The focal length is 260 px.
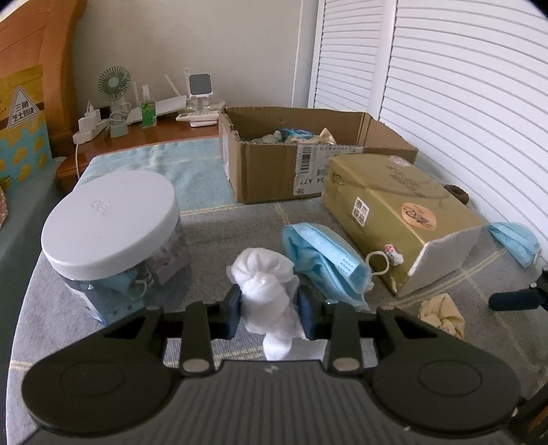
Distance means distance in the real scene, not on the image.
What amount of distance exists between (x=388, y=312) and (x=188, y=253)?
15.3 centimetres

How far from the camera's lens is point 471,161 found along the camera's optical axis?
0.993 feet

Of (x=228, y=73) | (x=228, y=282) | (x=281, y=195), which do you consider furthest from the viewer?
(x=228, y=73)

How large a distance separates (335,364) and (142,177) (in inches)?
6.48

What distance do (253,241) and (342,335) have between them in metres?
0.152

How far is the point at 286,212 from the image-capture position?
25.2 centimetres

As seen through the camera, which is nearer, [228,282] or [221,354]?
[221,354]

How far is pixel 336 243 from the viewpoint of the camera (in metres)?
0.161

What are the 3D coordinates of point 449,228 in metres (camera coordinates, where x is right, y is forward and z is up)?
(0.129, 0.151, 0.001)

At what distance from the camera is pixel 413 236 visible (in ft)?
0.486

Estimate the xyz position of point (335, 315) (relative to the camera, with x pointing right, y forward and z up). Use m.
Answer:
(0.024, 0.088, -0.031)

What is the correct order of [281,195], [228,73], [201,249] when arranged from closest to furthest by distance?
1. [201,249]
2. [281,195]
3. [228,73]

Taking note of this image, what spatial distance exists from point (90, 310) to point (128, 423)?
130mm

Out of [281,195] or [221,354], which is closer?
[221,354]

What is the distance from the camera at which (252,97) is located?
0.864m

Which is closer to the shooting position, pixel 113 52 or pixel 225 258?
pixel 225 258

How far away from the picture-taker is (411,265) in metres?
0.153

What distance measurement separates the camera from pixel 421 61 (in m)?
0.339

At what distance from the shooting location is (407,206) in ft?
0.543

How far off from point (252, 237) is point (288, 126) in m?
0.199

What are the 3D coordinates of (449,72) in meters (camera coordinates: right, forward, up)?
(0.302, 0.290, 0.268)

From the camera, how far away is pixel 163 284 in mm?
175

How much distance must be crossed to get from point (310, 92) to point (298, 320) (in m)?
0.931
